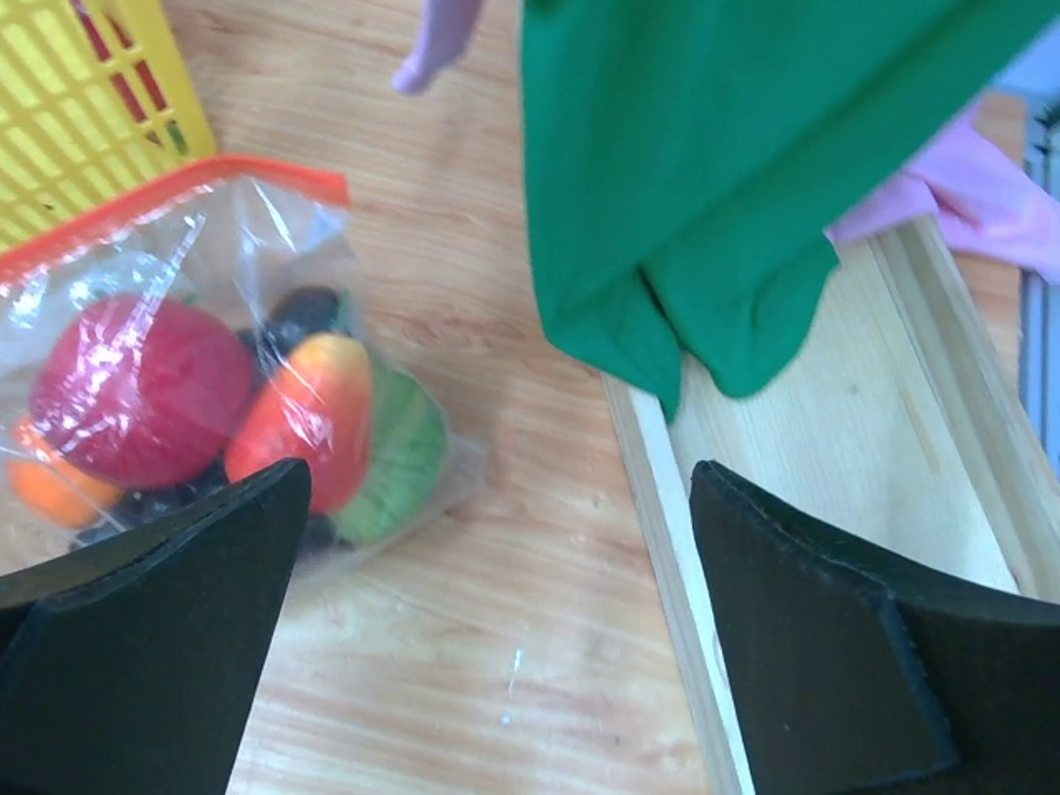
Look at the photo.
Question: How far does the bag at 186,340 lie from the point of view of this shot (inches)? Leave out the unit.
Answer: 9.8

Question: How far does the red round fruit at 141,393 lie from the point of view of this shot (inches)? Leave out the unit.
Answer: 9.6

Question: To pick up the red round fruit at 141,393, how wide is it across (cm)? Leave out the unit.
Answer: 7.0

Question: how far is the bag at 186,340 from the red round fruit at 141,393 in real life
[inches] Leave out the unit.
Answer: 1.0

